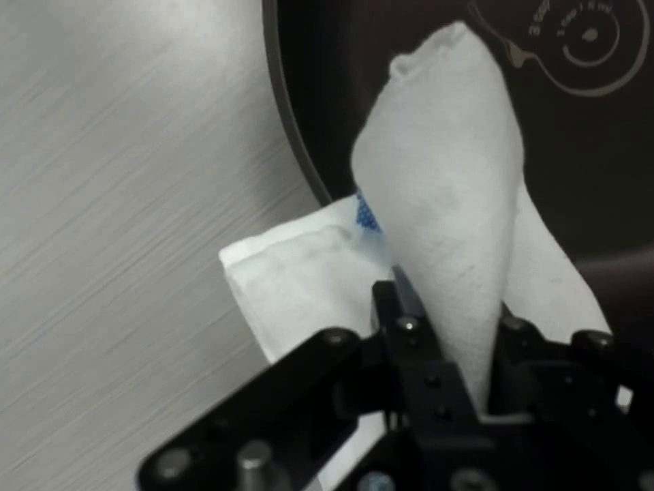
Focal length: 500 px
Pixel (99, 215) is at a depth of 289 mm.
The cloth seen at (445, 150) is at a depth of 134 mm.
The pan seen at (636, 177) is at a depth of 237 mm.
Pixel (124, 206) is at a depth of 287 mm.
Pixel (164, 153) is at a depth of 279 mm.
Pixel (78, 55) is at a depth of 273 mm.
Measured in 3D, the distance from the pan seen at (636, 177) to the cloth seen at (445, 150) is 156 mm.
